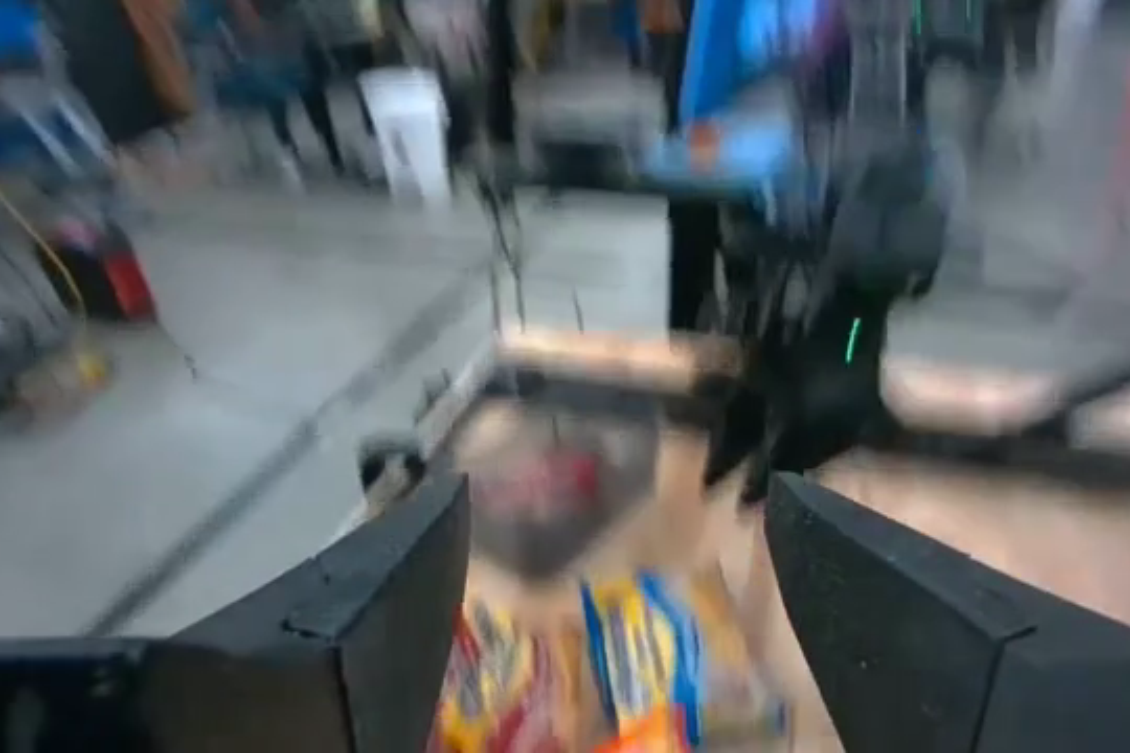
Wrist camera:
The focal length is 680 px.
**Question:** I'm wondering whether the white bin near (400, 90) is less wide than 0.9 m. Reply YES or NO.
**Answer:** YES

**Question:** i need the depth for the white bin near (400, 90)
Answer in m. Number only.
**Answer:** 4.31

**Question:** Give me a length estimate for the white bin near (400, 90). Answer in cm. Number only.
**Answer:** 91

